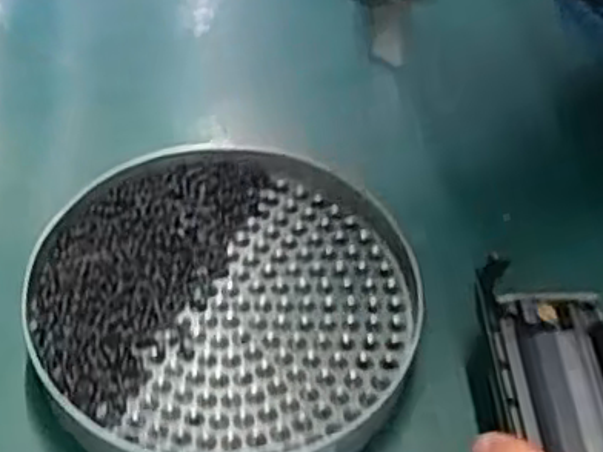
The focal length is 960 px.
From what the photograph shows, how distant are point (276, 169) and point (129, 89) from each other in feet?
0.308

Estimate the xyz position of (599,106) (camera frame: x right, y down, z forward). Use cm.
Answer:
(10.0, -4.1, 35.0)

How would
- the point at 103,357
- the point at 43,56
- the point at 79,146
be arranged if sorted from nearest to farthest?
the point at 103,357, the point at 79,146, the point at 43,56

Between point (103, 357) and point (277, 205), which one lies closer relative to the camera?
point (103, 357)

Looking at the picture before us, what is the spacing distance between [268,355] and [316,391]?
0.018m

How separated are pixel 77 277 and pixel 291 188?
0.254 ft

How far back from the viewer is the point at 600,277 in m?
0.353

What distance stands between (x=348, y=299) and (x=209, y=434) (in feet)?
0.201

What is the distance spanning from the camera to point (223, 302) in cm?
28.9

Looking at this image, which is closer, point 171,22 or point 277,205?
point 277,205

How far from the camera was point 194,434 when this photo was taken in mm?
260

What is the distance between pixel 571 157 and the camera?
13.84 inches

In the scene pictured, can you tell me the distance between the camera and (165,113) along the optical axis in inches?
14.63

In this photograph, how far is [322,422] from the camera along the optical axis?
266mm

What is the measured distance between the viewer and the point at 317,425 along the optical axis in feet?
0.868

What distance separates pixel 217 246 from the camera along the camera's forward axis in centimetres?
30.0

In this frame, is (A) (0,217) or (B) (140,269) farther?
(A) (0,217)

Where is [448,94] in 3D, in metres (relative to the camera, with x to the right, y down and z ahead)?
(0.048, -0.044, 0.338)

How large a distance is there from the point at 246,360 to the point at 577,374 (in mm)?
93

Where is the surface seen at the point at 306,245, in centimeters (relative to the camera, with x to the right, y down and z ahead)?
(0.1, 0.6, 30.5)

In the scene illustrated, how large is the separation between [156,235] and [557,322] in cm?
12.2

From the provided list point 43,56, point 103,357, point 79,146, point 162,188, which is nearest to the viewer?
point 103,357

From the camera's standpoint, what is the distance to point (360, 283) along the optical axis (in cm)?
29.6
